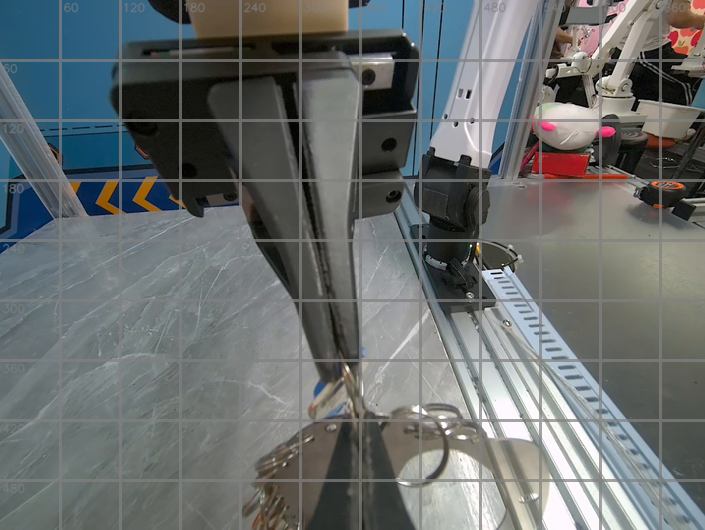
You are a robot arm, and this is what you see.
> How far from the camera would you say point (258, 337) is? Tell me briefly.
Point (258, 337) has a depth from the camera of 35.4 cm.
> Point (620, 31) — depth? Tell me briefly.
From the lens, point (620, 31) is about 85.5 cm away.
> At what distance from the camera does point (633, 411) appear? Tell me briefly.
Along the camera's viewing axis, point (633, 411) is 26.2 cm out.
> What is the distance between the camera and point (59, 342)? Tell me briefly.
The picture puts point (59, 342) at a depth of 36.4 cm.
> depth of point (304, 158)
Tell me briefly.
Point (304, 158) sits 8.9 cm from the camera.
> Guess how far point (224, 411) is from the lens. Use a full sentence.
In this image, the depth of point (224, 411) is roughly 28.5 cm.
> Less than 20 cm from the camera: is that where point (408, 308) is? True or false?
false
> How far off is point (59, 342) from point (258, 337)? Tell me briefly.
The distance from point (258, 337) to point (59, 342) is 23.9 cm.
